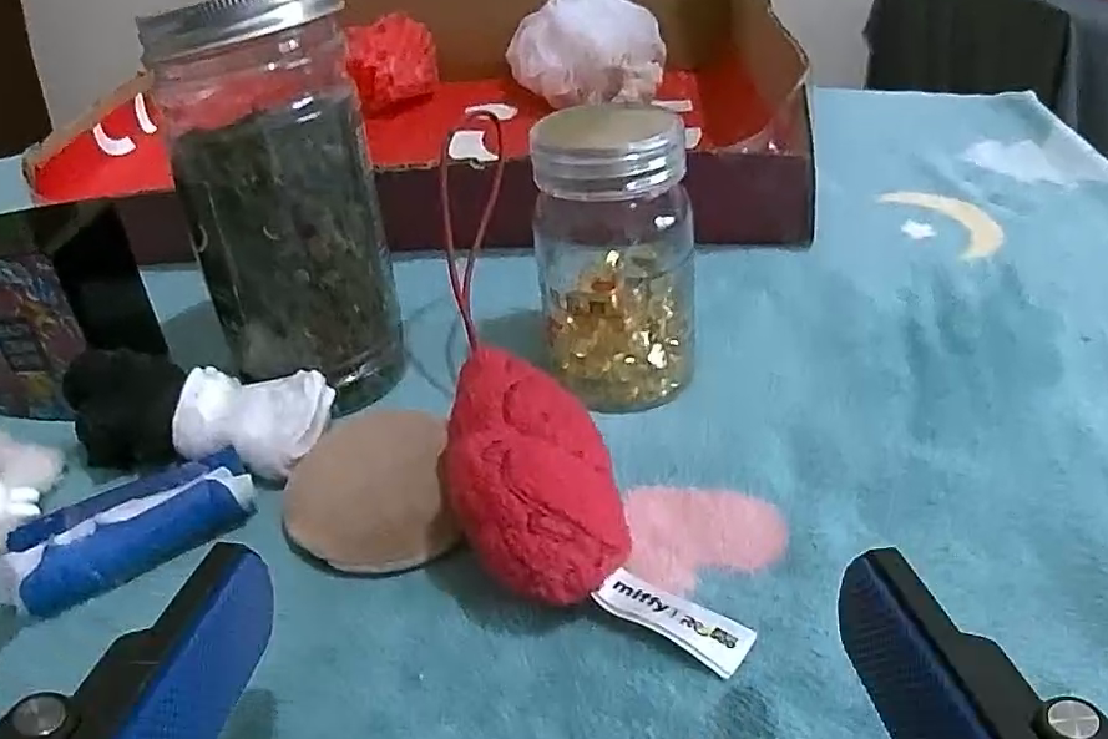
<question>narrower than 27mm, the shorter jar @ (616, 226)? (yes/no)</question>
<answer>No.</answer>
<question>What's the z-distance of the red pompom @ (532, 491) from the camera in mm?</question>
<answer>Approx. 149mm.</answer>
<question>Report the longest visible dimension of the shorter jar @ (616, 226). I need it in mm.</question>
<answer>Approx. 84mm.</answer>
